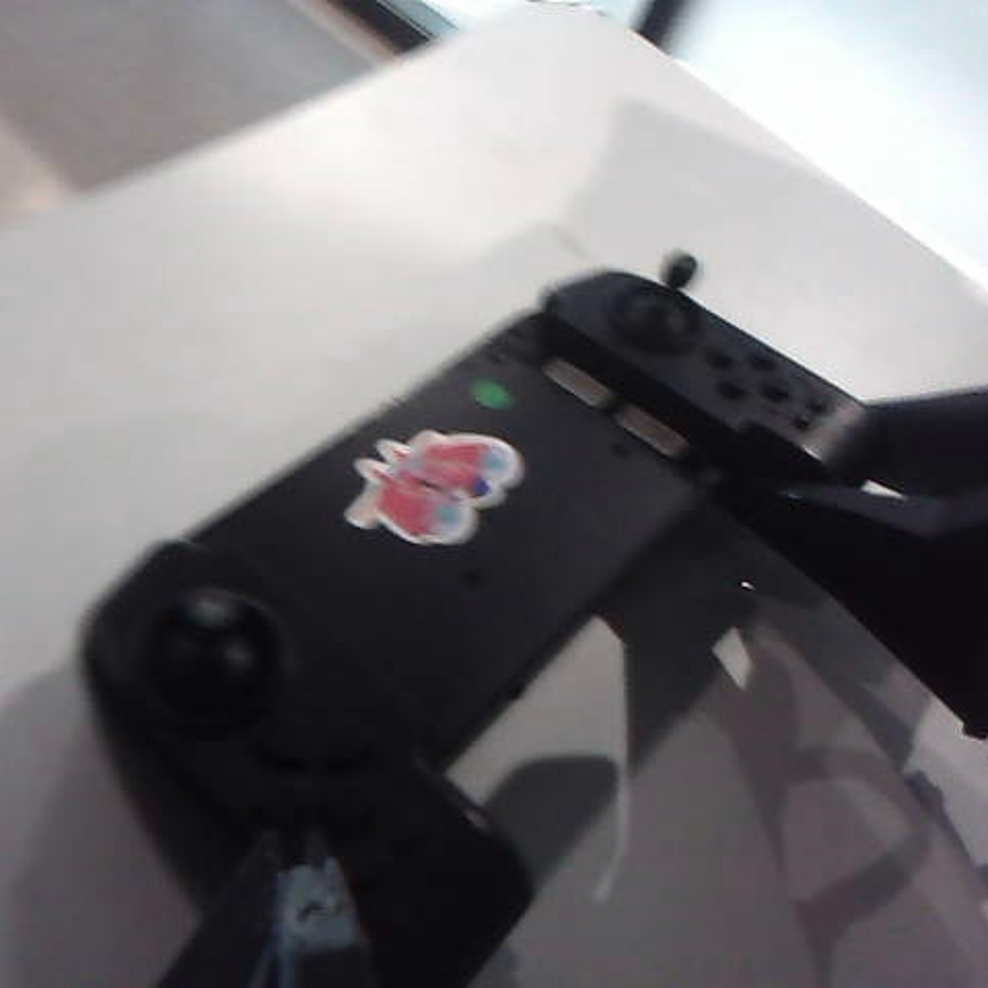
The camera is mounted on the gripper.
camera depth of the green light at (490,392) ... 10.3 inches
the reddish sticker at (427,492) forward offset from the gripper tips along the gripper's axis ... 5.6 inches
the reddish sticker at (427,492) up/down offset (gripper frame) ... Down 1.3 inches
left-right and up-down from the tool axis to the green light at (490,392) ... Right 1.5 inches and down 0.9 inches
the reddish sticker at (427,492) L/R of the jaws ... Right
